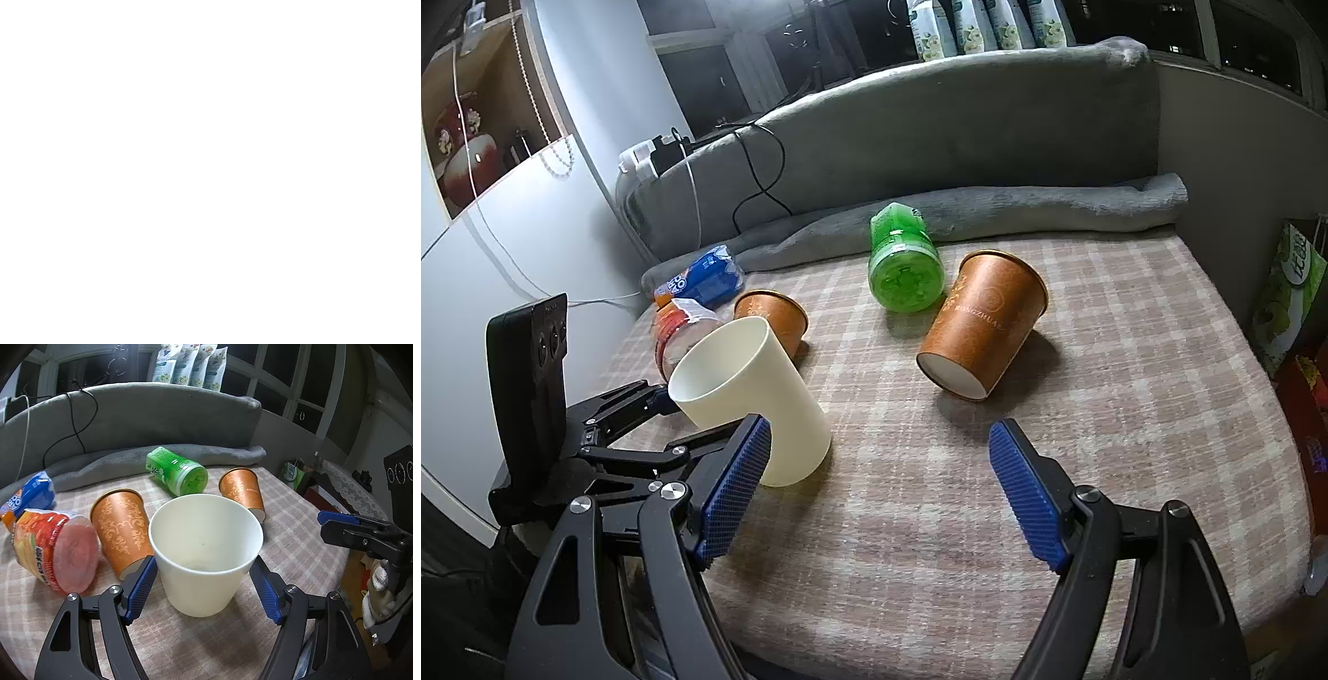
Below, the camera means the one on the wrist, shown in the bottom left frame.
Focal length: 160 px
**Question:** For this image, determine the depth of the grey cushion at x=144, y=421. Measure in mm.
**Answer:** 284 mm.

**Question:** i need the depth for the cream cup at x=205, y=550
Measure in mm.
**Answer:** 156 mm.

**Question:** What's the length of the vector from the green canister at x=178, y=473 to the checked cloth at x=296, y=545 in mm?
**Answer:** 232 mm.

**Question:** Width across the green canister at x=178, y=473, please. Measure in mm.
**Answer:** 61 mm.

**Question:** At what distance from the camera does the green canister at x=178, y=473 appear in mm?
**Answer:** 237 mm.

